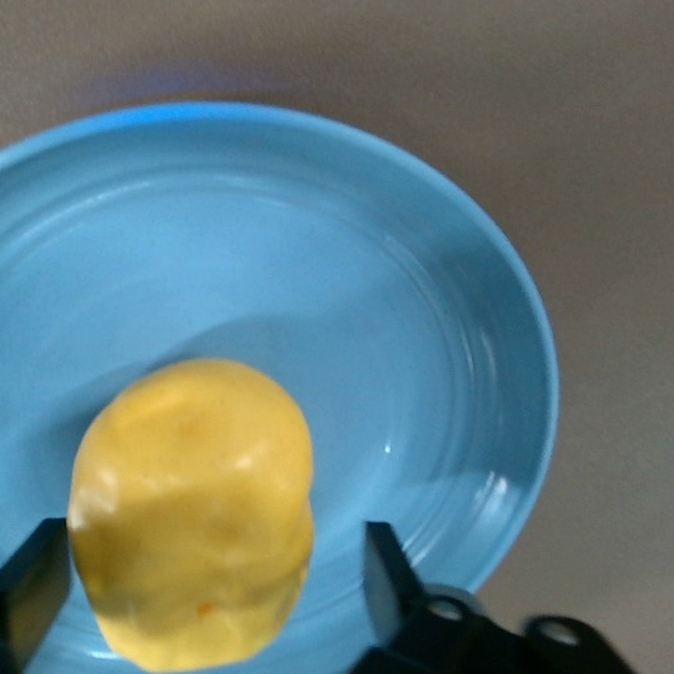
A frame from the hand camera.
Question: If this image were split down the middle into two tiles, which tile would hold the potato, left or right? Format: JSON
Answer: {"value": "left"}

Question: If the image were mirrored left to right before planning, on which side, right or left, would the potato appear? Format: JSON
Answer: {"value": "right"}

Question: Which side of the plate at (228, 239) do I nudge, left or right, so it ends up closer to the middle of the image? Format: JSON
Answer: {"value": "left"}

